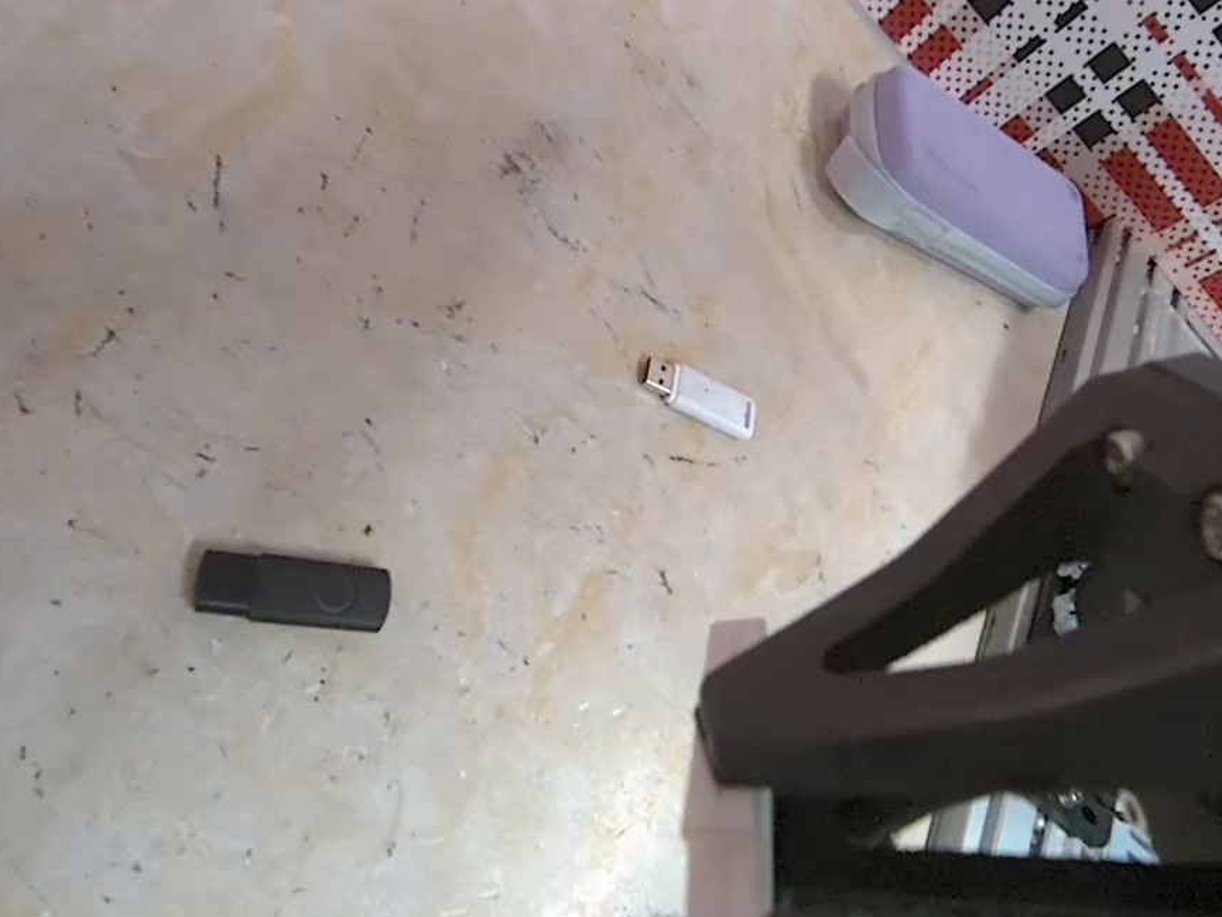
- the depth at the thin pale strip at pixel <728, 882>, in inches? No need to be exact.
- Roughly 4 in from the viewpoint.
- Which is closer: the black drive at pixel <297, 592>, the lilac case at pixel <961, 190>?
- The black drive is nearer.
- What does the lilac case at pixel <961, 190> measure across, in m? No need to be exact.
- It's about 0.08 m across.
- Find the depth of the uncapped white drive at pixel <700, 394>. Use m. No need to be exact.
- Around 0.40 m.
